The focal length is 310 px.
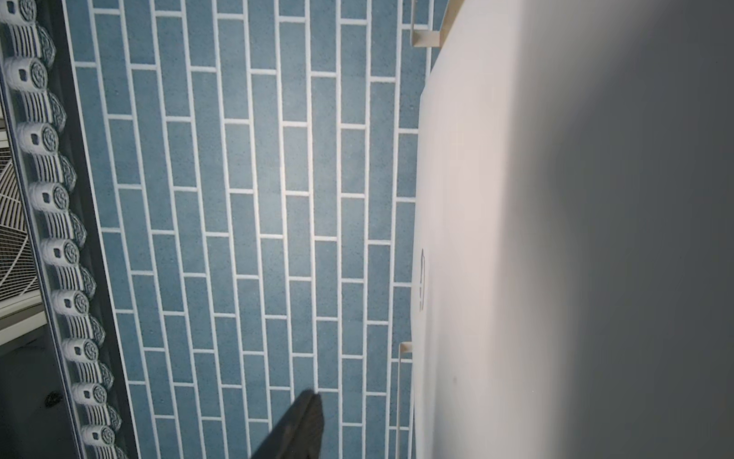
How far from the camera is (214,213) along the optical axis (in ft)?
1.630

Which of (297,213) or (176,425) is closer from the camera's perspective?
(297,213)

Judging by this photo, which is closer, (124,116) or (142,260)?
(124,116)

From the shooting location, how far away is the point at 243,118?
462mm

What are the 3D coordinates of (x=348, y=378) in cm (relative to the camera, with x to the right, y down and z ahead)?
(-2.8, 23.7, 53.4)

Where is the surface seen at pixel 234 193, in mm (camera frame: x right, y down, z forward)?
(-198, -51, 487)

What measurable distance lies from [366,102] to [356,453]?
1.832 ft

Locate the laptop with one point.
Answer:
(499, 179)

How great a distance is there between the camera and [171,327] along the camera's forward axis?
0.545 metres

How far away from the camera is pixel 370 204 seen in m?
0.468

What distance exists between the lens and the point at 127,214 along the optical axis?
0.511m

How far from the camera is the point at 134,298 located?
54.1 cm

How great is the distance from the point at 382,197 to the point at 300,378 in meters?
0.323

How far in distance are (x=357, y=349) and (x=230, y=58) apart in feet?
1.489

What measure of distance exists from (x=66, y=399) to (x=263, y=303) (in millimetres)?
399

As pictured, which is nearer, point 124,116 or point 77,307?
point 124,116

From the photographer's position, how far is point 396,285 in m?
0.493

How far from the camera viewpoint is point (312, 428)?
0.091m

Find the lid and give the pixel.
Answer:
[570,224]
